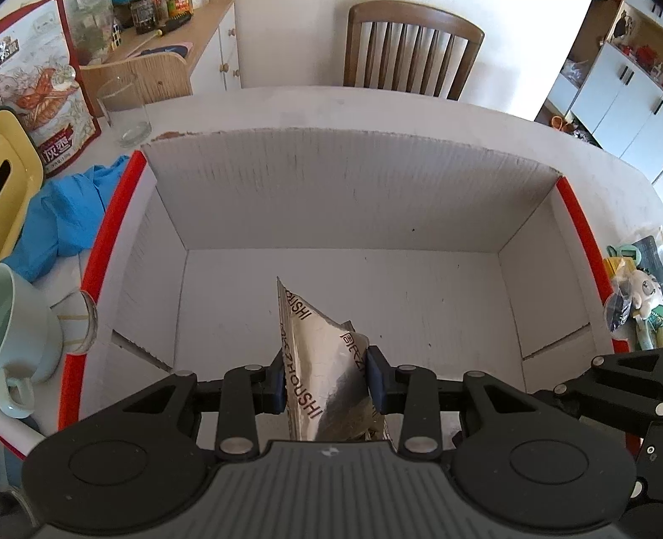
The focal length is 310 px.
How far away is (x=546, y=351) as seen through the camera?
0.19 m

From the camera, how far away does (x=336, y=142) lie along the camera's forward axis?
16.6cm

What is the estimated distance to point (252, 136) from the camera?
0.522 feet

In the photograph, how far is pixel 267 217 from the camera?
0.706 feet

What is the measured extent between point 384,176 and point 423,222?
0.06 meters

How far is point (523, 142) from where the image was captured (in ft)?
1.23

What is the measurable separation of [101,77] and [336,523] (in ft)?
1.68

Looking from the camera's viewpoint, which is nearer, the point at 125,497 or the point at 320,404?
the point at 125,497

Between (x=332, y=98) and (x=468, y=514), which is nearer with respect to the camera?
(x=468, y=514)

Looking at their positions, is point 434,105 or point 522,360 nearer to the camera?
point 522,360

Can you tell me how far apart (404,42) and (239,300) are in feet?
3.27

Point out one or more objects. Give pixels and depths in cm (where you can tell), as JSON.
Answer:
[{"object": "pale green mug", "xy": [17, 321]}, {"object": "wooden chair", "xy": [413, 43], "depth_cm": 80.9}, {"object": "silver foil snack packet", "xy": [322, 367], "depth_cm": 11.9}, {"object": "snack bag", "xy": [43, 90]}, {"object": "drinking glass", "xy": [122, 111]}, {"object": "white cardboard box", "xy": [349, 187], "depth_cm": 19.4}]

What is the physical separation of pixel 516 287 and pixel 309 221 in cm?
17.7

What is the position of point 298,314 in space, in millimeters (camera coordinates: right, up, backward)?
(-14, -19, -133)

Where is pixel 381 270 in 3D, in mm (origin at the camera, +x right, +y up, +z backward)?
(39, -1, -246)

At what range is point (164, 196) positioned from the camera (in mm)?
184

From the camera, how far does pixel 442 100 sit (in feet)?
1.30

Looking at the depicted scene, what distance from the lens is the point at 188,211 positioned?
200 mm
